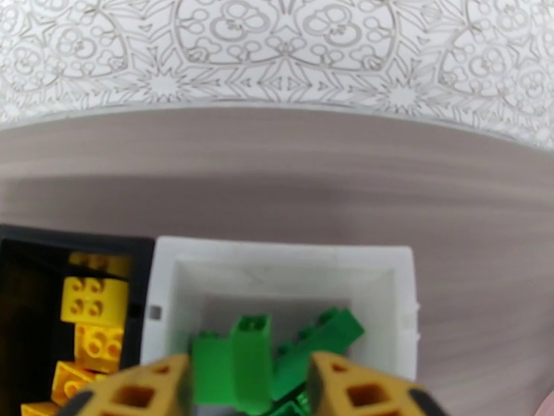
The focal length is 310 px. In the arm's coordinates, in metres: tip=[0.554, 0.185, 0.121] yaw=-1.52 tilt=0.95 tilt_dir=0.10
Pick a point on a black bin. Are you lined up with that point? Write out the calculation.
Black bin: pixel (2, 283)
Where the gripper would land if lowered vertically: (264, 366)
Offset right in the picture ~ -0.161 m
Offset up in the picture ~ 0.027 m
Picture right, in the arm's axes = (cos(yaw), sin(yaw)) = (cos(-1.52), sin(-1.52)) = (0.051, -0.999)
Picture up, in the arm's axes = (-sin(yaw), cos(yaw)) = (0.999, 0.051)
Move = offset right * picture right + offset up * picture up = -0.161 * (0.051, -0.999) + 0.027 * (0.999, 0.051) = (0.019, 0.162) m
New position = tip + move = (0.554, 0.185) + (0.019, 0.162) = (0.573, 0.347) m
Length of the move = sqrt(0.019**2 + 0.162**2) = 0.163 m
Lined up (within 0.02 m)? 0.163 >= 0.02, so no
